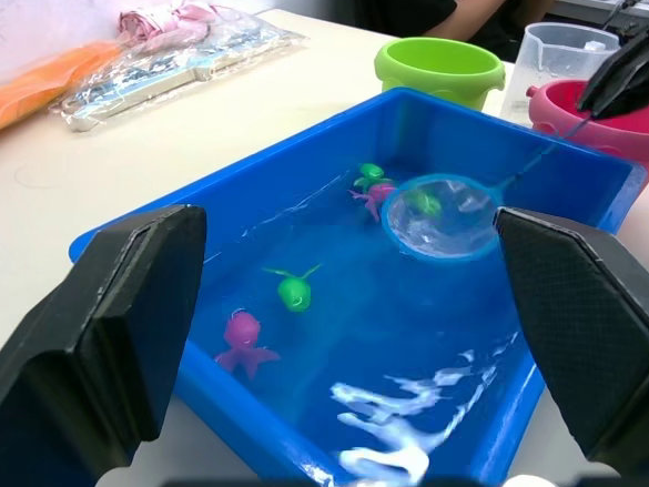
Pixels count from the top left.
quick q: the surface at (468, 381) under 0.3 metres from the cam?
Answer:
yes
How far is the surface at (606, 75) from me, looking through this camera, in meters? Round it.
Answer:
0.27 metres
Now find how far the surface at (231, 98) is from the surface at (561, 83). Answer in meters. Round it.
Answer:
0.36 metres
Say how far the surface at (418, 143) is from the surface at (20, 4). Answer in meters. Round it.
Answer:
0.49 metres
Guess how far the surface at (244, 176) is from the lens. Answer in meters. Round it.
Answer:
0.25 metres
